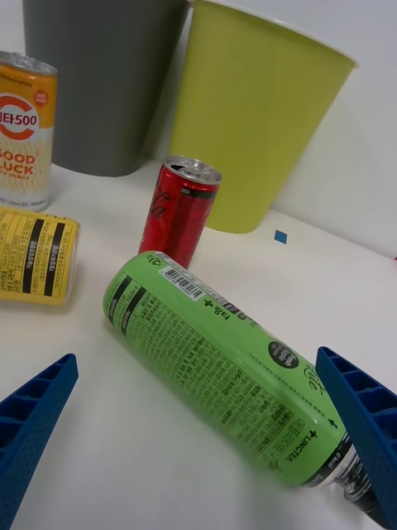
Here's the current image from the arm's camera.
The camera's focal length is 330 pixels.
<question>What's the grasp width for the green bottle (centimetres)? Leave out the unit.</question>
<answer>6.8</answer>
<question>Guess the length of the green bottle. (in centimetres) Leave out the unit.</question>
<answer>18.5</answer>
